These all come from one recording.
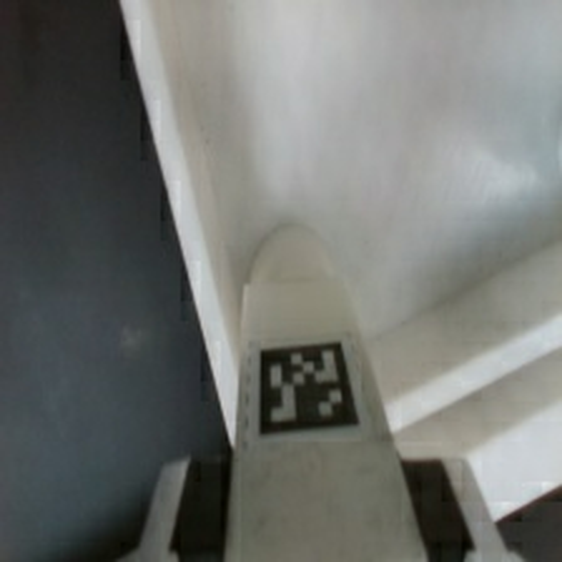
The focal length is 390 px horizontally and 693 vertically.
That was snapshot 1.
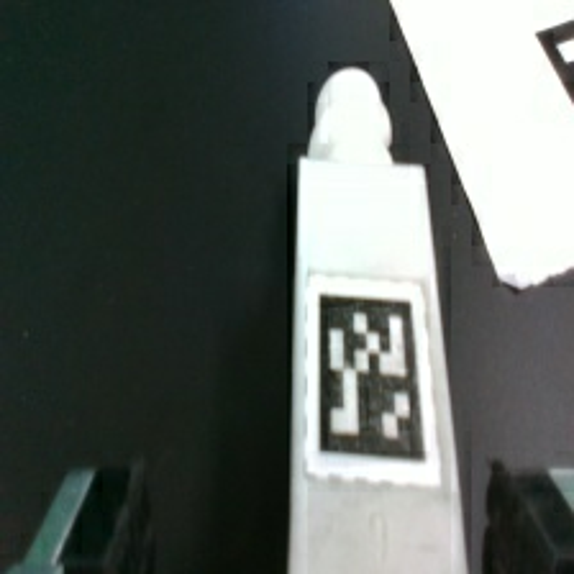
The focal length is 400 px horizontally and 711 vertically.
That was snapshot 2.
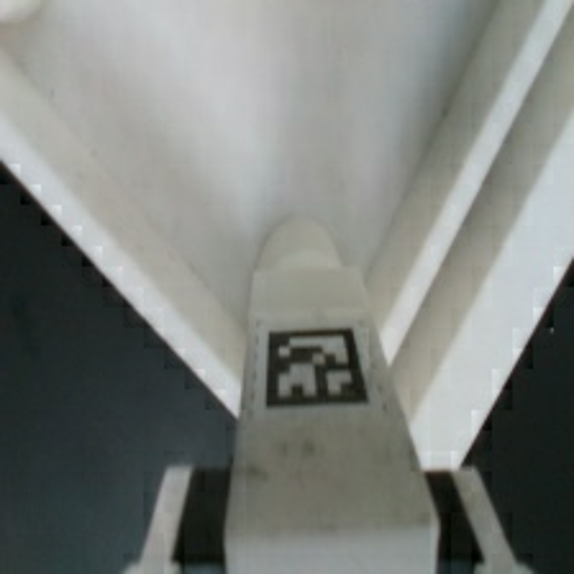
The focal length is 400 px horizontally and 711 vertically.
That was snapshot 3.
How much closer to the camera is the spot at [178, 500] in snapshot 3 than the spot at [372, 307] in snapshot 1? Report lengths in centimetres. 6.2 cm
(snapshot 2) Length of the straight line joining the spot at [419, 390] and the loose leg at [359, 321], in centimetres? 1.4 cm
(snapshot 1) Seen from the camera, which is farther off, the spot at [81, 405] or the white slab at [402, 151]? the spot at [81, 405]
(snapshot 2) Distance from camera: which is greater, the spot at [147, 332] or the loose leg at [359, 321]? the spot at [147, 332]
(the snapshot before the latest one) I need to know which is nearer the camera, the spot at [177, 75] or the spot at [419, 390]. the spot at [419, 390]
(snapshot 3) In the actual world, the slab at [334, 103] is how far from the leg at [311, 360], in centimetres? 7.1 cm
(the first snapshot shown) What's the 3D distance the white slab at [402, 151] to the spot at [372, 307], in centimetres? 3.1 cm
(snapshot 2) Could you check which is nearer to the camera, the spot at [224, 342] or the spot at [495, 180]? the spot at [224, 342]
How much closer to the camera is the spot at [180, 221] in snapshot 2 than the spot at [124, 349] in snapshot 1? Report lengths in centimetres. 2.1 cm
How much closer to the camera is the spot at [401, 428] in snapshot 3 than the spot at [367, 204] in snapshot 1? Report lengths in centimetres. 5.9 cm
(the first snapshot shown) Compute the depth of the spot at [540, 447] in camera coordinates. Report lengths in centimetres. 13.0 cm
